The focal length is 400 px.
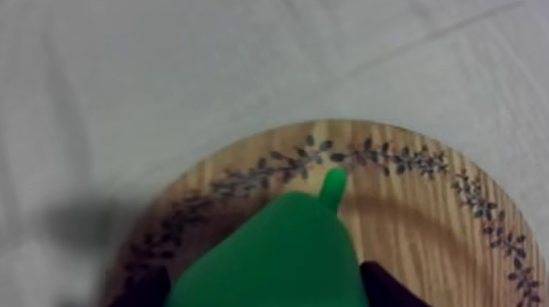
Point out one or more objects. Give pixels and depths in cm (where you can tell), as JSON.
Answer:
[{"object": "pear", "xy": [269, 269]}, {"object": "board", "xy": [404, 216], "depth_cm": 25.3}]

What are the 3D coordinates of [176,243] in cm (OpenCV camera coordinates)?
(-6.2, 5.7, 24.5)

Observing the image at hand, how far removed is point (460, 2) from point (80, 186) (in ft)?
1.127

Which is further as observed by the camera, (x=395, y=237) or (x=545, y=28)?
(x=545, y=28)

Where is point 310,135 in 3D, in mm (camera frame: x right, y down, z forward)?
(23, -11, 259)

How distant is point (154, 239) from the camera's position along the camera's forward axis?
24.4 centimetres

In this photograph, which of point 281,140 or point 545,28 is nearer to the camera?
point 281,140

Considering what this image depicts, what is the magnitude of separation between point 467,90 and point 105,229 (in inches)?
11.35

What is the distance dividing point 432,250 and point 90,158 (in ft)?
0.821

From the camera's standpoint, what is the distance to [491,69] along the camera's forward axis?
28.8cm

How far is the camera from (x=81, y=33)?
0.297 meters

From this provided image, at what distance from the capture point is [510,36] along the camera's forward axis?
296mm

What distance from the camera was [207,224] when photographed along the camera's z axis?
24.8cm

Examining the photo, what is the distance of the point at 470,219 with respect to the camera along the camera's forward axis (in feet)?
0.816

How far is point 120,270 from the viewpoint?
24.0 centimetres

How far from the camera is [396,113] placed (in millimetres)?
278

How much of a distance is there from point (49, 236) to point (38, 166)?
5.5cm
